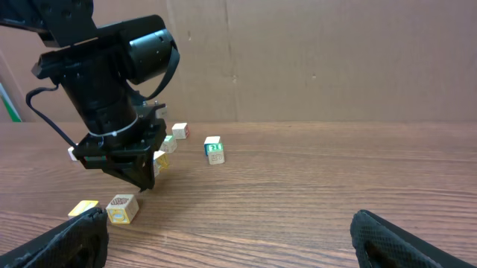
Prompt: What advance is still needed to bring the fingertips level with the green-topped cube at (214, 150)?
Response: 34.2 cm

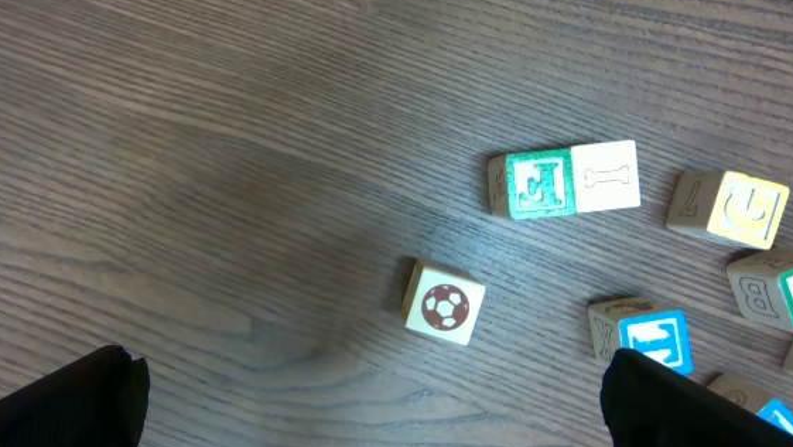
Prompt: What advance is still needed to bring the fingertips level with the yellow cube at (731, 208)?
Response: 11.7 cm

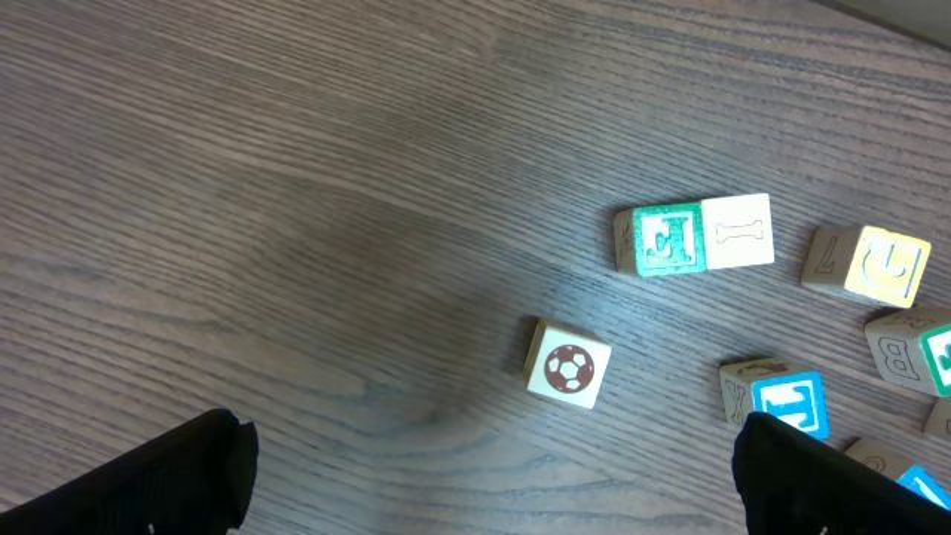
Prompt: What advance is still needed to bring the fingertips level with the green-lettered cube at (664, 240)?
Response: 12.3 cm

